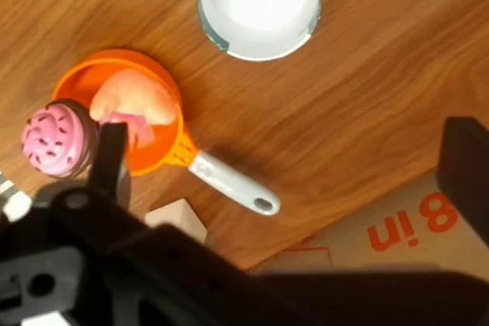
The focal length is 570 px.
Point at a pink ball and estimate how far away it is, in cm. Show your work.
Position in the image: (52, 140)
Edges: (30, 163), (89, 117)
Span in pixels = √((89 - 30)² + (163 - 117)²) = 75 px
Real span ≈ 4.4 cm
Depth = focal length × real span / span in pixels = 570 × 4.4 / 75 = 33.4 cm
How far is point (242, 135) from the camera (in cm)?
39.7
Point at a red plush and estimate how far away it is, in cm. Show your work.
Position in the image: (134, 95)
Edges: (102, 85), (162, 125)
Span in pixels = √((162 - 102)² + (125 - 85)²) = 72 px
Real span ≈ 4.4 cm
Depth = focal length × real span / span in pixels = 570 × 4.4 / 72 = 34.8 cm
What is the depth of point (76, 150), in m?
0.345
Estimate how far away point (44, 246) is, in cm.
10.5
